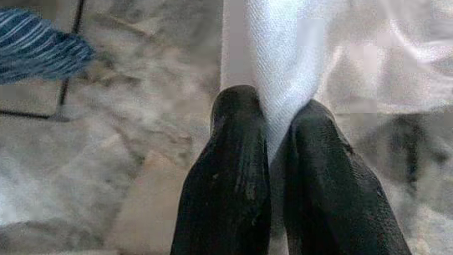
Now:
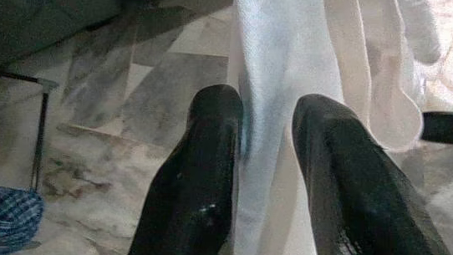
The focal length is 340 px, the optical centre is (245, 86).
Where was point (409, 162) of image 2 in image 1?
[442, 116]
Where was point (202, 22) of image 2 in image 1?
out of view
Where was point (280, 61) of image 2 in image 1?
moved
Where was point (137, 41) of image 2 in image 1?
out of view
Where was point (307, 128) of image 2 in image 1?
on the gripper
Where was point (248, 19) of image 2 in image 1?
moved
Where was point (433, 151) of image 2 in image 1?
out of view
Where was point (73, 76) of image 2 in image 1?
out of view
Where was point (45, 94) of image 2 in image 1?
out of view
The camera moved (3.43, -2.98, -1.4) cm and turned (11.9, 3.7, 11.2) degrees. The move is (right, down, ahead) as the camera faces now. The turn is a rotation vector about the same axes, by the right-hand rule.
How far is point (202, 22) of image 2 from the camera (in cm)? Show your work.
In image 1: out of view, so can't triangulate
Depth ≈ 104.5 cm
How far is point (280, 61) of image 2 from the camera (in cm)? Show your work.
In image 1: it moved, so can't triangulate
Depth ≈ 10.4 cm
